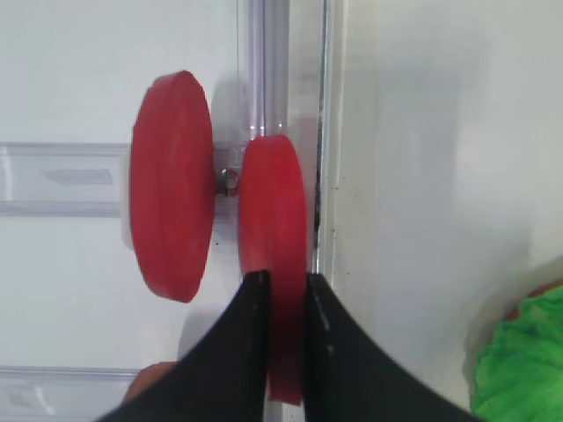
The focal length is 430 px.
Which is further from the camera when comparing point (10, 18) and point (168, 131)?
point (10, 18)

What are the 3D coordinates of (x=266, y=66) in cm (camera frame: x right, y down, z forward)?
(-0.7, -5.5, 18.9)

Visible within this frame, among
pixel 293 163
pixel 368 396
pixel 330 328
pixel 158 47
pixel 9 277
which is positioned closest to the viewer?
pixel 368 396

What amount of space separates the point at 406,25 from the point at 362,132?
0.048 m

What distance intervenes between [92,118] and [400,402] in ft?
0.593

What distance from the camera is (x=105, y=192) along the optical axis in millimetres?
203

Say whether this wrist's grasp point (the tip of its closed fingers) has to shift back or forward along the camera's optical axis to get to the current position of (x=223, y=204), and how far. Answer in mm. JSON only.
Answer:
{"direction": "forward", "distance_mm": 80}

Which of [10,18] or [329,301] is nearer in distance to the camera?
[329,301]

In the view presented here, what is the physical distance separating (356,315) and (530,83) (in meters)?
0.129

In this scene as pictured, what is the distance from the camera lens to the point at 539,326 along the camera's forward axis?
181 mm

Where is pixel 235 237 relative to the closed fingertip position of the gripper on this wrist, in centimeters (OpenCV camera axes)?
(-2.4, -0.6, 8.5)

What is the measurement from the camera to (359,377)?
70mm

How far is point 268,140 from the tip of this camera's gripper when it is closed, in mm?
43

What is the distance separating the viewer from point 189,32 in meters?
0.188

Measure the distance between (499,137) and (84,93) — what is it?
0.606ft

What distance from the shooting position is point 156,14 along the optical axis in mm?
187

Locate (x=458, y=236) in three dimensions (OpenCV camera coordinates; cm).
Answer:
(8.1, 2.1, 20.0)

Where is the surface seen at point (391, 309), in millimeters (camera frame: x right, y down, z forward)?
(53, 57, 208)

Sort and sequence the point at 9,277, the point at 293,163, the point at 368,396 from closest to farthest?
the point at 368,396 < the point at 293,163 < the point at 9,277

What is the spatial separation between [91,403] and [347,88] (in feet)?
0.661

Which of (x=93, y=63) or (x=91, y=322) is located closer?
(x=93, y=63)

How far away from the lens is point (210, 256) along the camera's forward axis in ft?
0.683

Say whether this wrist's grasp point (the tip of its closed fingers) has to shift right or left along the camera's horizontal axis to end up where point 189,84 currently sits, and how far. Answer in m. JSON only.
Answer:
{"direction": "left", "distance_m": 0.032}

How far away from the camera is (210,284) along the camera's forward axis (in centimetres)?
21.1

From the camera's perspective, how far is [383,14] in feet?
0.601

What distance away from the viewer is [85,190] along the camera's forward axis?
20.3 cm

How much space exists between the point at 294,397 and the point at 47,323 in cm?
16.3
